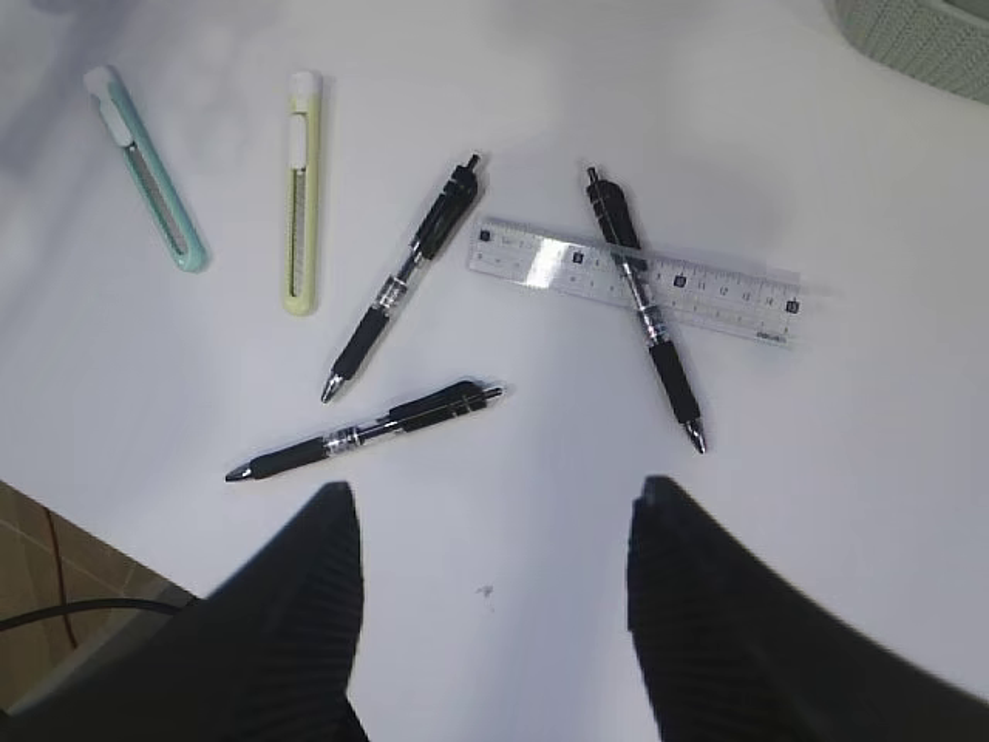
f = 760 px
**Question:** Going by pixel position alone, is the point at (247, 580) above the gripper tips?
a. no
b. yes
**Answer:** a

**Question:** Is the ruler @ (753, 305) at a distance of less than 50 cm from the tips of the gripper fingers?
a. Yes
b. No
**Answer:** a

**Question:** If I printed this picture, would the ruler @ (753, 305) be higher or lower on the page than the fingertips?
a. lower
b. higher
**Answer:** b

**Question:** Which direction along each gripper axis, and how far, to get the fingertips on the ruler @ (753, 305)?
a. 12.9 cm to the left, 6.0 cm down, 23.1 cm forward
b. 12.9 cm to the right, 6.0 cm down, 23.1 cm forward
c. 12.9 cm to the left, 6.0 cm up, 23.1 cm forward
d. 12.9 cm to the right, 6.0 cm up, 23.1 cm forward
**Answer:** b

